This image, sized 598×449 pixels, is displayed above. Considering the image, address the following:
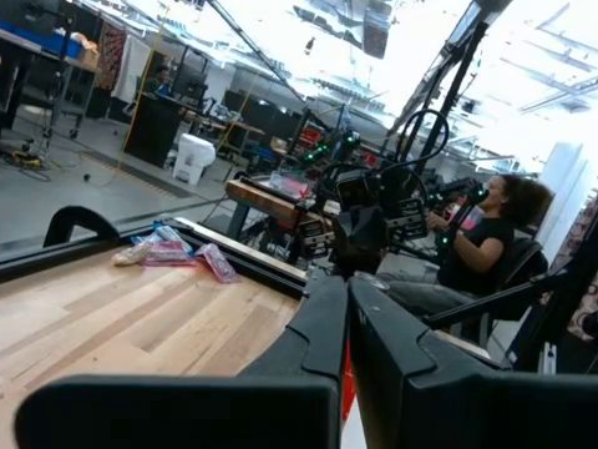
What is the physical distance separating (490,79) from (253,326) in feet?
15.811

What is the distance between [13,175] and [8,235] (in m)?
1.252

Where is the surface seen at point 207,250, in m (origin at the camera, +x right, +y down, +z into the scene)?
(-0.168, 0.047, 0.751)

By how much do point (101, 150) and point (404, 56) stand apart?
13.331 feet

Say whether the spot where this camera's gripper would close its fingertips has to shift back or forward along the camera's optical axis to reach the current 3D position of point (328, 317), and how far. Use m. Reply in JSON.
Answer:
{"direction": "back", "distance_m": 0.030}

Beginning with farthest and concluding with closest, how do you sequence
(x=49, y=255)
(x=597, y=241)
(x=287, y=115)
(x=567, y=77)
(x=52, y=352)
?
(x=287, y=115), (x=567, y=77), (x=597, y=241), (x=49, y=255), (x=52, y=352)

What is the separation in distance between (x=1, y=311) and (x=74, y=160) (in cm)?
486.9

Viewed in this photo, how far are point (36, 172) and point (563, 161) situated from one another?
17.474 feet

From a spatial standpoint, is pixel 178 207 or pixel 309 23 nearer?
pixel 178 207

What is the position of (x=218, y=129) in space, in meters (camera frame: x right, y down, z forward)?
(-1.081, -1.286, 5.494)

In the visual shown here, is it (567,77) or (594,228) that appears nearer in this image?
(594,228)

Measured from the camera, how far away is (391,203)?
0.594 m

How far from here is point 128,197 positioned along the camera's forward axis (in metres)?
4.121

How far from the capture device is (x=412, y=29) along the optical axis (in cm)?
451.2

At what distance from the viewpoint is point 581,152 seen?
4146 mm

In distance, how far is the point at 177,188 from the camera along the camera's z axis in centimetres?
520.9

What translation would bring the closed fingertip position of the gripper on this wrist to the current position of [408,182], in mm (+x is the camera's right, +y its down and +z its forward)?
(156, -85, 515)

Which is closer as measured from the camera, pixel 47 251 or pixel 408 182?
pixel 47 251

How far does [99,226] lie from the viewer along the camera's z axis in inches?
24.93

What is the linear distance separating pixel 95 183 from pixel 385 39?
3507mm

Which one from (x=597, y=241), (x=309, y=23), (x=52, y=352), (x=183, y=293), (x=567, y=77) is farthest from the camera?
(x=309, y=23)

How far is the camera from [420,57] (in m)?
4.599

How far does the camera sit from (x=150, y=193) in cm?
451.3

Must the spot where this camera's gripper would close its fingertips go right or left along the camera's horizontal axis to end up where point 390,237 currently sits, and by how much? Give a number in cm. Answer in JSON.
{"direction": "right", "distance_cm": 11.9}

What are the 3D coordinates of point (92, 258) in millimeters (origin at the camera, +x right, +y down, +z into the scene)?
(-298, 50, 591)

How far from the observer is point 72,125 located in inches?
229.01

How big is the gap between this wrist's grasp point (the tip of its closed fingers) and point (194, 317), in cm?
47.5
